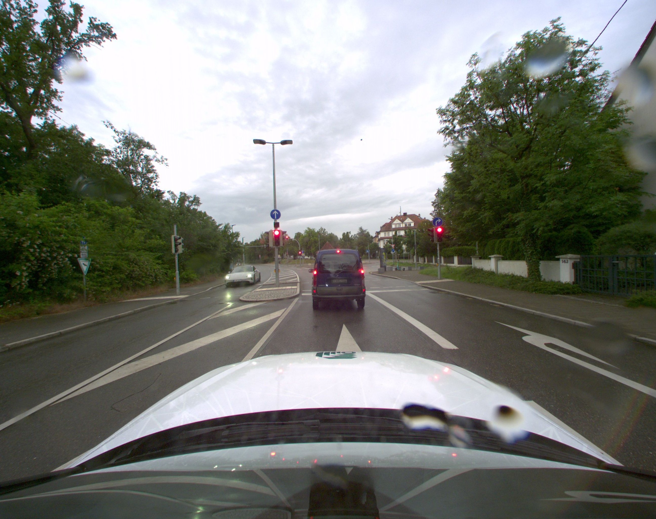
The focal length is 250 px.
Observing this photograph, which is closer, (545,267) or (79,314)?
(79,314)

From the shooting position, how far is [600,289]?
26.2 ft

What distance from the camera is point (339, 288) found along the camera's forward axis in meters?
7.11

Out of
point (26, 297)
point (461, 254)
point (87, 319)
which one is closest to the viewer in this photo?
point (87, 319)

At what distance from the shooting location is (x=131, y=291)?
1387cm

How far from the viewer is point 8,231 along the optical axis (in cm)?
838

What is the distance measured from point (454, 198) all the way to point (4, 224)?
20.5m

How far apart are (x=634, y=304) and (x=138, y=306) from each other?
618 inches

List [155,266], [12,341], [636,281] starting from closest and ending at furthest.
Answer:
1. [12,341]
2. [636,281]
3. [155,266]

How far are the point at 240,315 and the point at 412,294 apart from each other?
6460mm

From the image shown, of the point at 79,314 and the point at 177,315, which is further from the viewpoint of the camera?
the point at 79,314

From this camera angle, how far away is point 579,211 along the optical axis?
24.6 feet

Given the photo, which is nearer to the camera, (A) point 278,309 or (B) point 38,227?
(A) point 278,309

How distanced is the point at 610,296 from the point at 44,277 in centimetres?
1912

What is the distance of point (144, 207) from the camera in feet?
79.8

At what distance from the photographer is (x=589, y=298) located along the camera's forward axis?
716cm

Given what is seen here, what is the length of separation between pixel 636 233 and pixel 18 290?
72.7ft

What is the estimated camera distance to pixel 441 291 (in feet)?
34.9

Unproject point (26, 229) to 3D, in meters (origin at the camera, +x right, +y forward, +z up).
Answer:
(-10.38, 8.34, 0.94)

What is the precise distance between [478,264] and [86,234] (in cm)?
1964

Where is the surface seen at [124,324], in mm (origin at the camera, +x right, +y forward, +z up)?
(-5880, 6934, -1857)

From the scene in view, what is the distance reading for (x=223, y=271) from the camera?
3960 centimetres

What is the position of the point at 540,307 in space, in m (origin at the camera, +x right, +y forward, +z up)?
(5.57, 6.57, -1.30)
